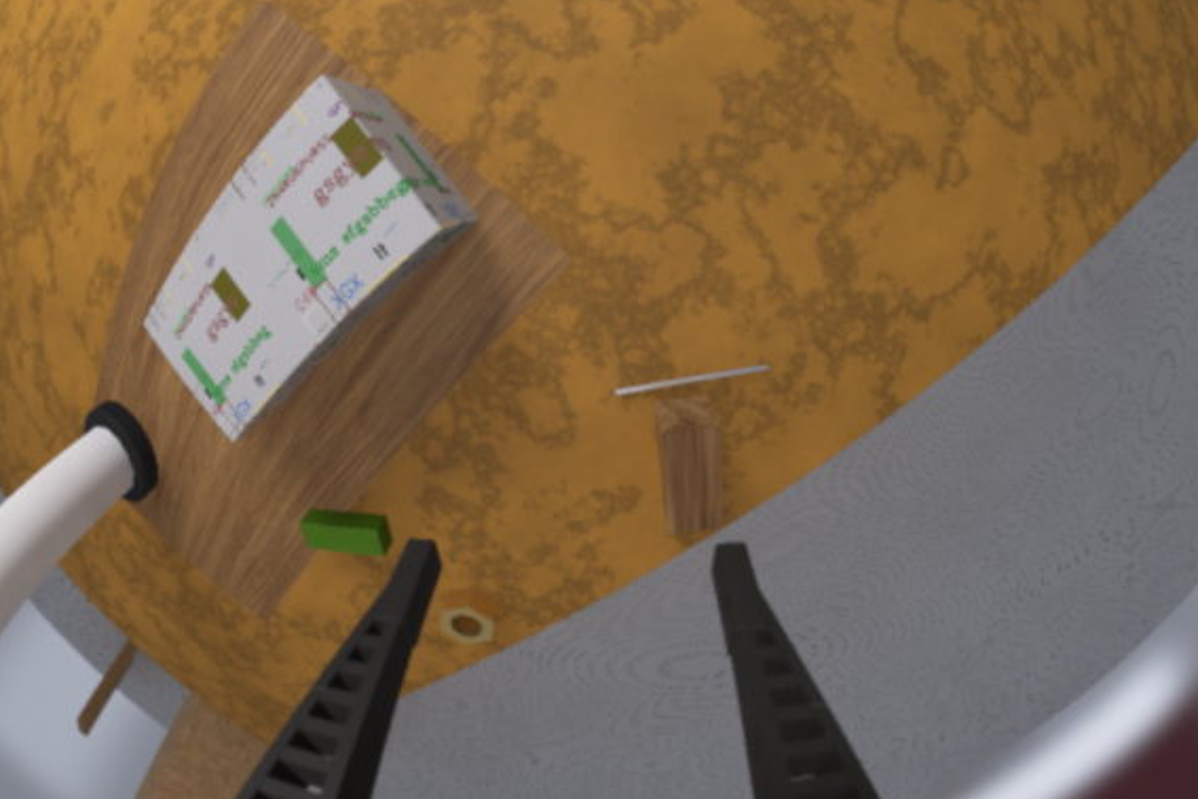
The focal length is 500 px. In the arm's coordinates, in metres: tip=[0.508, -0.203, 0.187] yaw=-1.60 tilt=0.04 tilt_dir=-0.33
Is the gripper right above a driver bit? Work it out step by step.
Driver bit: pixel (689, 379)
Going straight down, the gripper lands at: (588, 366)
Offset right in the picture ≈ 0.054 m
Offset up in the picture ≈ -0.005 m
Picture right, in the arm's axes = (cos(yaw), sin(yaw)) = (cos(-1.60), sin(-1.60)) = (-0.029, -1.000)
Picture up, in the arm's axes = (-sin(yaw), cos(yaw)) = (1.000, -0.029)
Move = offset right × picture right + offset up × picture up = 0.054 × (-0.029, -1.000) + (-0.005) × (1.000, -0.029) = (-0.007, -0.054) m
Goal = tip + move = (0.508, -0.203) + (-0.007, -0.054) = (0.501, -0.257) m
Length of the move = √((-0.007)² + (-0.054)²) = 0.054 m
Lined up (within 0.02 m)? 0.054 ≥ 0.02, so no
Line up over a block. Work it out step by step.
Block: pixel (689, 463)
Going straight down, the gripper lands at: (588, 366)
Offset right in the picture ≈ 0.051 m
Offset up in the picture ≈ -0.037 m
Picture right, in the arm's axes = (cos(yaw), sin(yaw)) = (cos(-1.60), sin(-1.60)) = (-0.029, -1.000)
Picture up, in the arm's axes = (-sin(yaw), cos(yaw)) = (1.000, -0.029)
Move = offset right × picture right + offset up × picture up = 0.051 × (-0.029, -1.000) + (-0.037) × (1.000, -0.029) = (-0.038, -0.050) m
Goal = tip + move = (0.508, -0.203) + (-0.038, -0.050) = (0.470, -0.253) m
Length of the move = √((-0.038)² + (-0.050)²) = 0.063 m
Lined up already (within 0.02 m)? 0.063 ≥ 0.02, so no
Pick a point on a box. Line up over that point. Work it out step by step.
Box: pixel (303, 250)
Going straight down, the gripper lands at: (588, 366)
Offset right in the picture ≈ -0.115 m
Offset up in the picture ≈ 0.079 m
Picture right, in the arm's axes = (cos(yaw), sin(yaw)) = (cos(-1.60), sin(-1.60)) = (-0.029, -1.000)
Picture up, in the arm's axes = (-sin(yaw), cos(yaw)) = (1.000, -0.029)
Move = offset right × picture right + offset up × picture up = -0.115 × (-0.029, -1.000) + 0.079 × (1.000, -0.029) = (0.082, 0.113) m
Goal = tip + move = (0.508, -0.203) + (0.082, 0.113) = (0.590, -0.090) m
Length of the move = √(0.082² + 0.113²) = 0.140 m
Lined up already (within 0.02 m)? 0.140 ≥ 0.02, so no
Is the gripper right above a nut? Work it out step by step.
Nut: pixel (474, 607)
Going straight down, the gripper lands at: (588, 366)
Offset right in the picture ≈ -0.082 m
Offset up in the picture ≈ -0.166 m
Picture right, in the arm's axes = (cos(yaw), sin(yaw)) = (cos(-1.60), sin(-1.60)) = (-0.029, -1.000)
Picture up, in the arm's axes = (-sin(yaw), cos(yaw)) = (1.000, -0.029)
Move = offset right × picture right + offset up × picture up = -0.082 × (-0.029, -1.000) + (-0.166) × (1.000, -0.029) = (-0.164, 0.087) m
Goal = tip + move = (0.508, -0.203) + (-0.164, 0.087) = (0.344, -0.116) m
Length of the move = √((-0.164)² + 0.087²) = 0.186 m
Lined up (within 0.02 m)? 0.186 ≥ 0.02, so no
